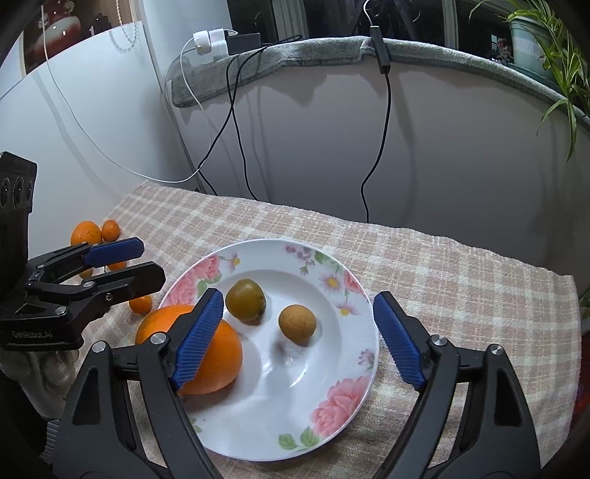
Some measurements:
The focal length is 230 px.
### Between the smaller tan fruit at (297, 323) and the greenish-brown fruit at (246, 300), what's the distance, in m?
The smaller tan fruit at (297, 323) and the greenish-brown fruit at (246, 300) sit about 0.04 metres from each other.

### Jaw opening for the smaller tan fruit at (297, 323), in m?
From the image, the width of the smaller tan fruit at (297, 323) is estimated at 0.03 metres.

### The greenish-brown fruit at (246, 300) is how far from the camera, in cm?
The greenish-brown fruit at (246, 300) sits 17 centimetres from the camera.

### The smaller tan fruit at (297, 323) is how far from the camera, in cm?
From the viewpoint of this photo, the smaller tan fruit at (297, 323) is 15 centimetres away.

